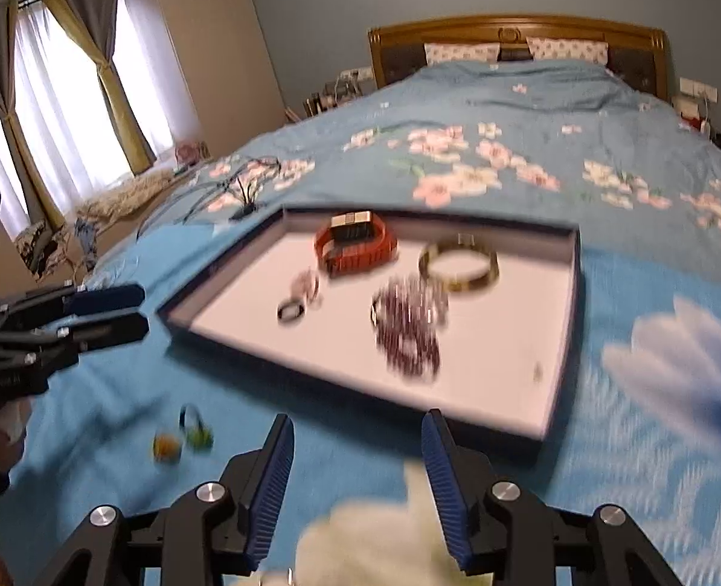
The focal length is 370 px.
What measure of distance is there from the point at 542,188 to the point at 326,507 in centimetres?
56.6

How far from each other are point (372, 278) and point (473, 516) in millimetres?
239

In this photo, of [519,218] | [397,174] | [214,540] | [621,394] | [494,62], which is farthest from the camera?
[494,62]

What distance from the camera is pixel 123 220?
188.7 cm

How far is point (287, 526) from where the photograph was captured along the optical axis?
151 mm

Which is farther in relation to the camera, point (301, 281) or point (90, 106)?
point (90, 106)

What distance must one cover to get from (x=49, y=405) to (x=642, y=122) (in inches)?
63.31

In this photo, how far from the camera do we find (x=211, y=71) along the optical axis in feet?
7.116

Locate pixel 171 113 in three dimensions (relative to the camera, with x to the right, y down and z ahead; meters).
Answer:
(-1.371, -1.368, 2.261)

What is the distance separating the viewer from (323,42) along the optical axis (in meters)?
2.257

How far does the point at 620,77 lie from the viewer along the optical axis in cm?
131.7

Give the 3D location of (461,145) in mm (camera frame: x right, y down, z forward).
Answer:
(211, -314, 720)

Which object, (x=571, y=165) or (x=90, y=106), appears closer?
(x=571, y=165)

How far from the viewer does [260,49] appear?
7.964ft

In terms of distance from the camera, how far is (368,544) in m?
0.137

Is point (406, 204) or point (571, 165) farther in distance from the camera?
point (571, 165)

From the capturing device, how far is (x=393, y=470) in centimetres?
16.6

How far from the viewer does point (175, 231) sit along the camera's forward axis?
1.701 feet

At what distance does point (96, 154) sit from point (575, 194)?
2705mm

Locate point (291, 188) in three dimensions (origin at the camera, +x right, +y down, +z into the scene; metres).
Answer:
(-0.132, -0.205, 0.696)

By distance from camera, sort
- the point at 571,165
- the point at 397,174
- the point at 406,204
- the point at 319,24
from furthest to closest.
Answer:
1. the point at 319,24
2. the point at 571,165
3. the point at 397,174
4. the point at 406,204

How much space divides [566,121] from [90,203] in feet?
8.149

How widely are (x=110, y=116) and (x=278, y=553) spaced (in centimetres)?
282.7
